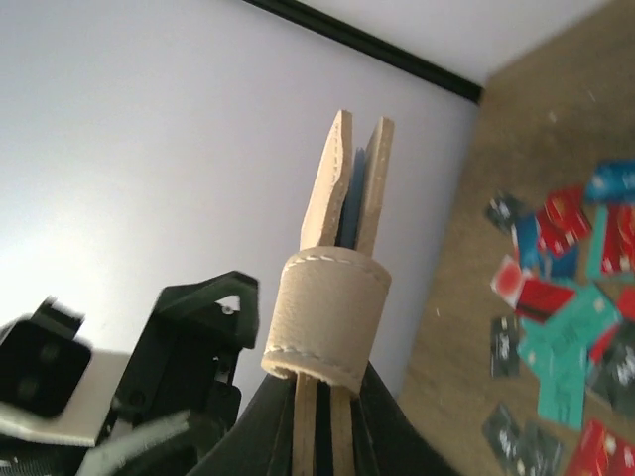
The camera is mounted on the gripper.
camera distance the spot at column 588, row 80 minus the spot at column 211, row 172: -202 millimeters
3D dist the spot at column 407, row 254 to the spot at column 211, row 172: 432 millimeters
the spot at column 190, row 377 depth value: 227 millimeters
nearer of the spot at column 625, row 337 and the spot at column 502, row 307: the spot at column 625, row 337
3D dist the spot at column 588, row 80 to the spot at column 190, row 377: 623 millimeters
